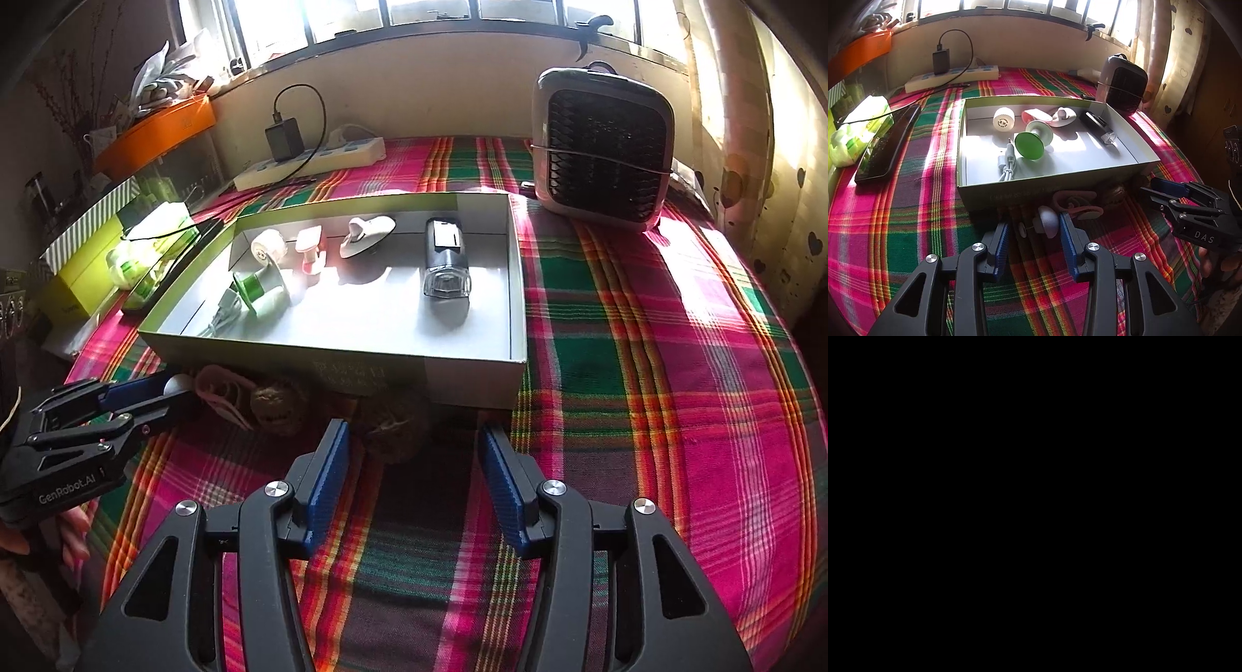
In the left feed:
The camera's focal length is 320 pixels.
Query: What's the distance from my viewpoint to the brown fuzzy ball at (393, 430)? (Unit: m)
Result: 0.117 metres, roughly.
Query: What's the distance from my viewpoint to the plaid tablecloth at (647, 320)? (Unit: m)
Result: 0.157 metres, roughly.
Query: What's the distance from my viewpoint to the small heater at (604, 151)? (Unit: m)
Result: 0.171 metres, roughly.
